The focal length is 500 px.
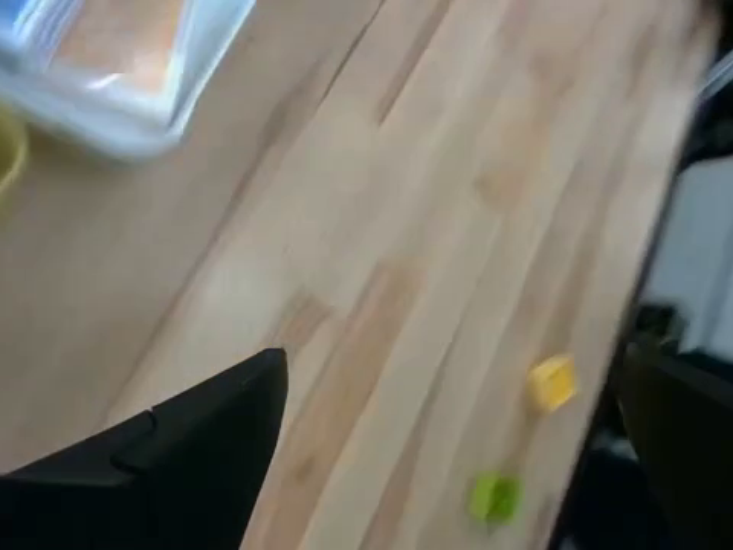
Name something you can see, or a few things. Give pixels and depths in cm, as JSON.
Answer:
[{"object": "yellow cube", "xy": [553, 382], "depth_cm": 40.1}]

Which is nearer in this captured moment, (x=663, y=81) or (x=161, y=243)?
(x=161, y=243)

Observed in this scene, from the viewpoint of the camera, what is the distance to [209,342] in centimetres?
29.5

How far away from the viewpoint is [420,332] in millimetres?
365

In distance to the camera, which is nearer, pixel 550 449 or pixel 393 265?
pixel 393 265

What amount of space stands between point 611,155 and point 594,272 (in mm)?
122

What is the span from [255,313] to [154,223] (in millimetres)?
76

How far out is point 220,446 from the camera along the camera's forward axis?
79 millimetres

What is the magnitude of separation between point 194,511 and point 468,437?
34.4cm

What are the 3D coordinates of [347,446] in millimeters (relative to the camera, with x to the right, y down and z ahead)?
(-12, 117, 336)

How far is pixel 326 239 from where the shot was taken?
13.02 inches

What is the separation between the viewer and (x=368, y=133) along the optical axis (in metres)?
0.35

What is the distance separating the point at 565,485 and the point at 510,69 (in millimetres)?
374

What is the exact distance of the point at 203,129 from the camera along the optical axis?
0.969 feet

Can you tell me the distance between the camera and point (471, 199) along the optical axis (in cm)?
38.9

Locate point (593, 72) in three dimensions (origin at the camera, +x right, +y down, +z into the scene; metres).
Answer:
(0.222, -0.198, 0.466)

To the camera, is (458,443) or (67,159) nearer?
(67,159)

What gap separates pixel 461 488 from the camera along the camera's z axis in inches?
15.01
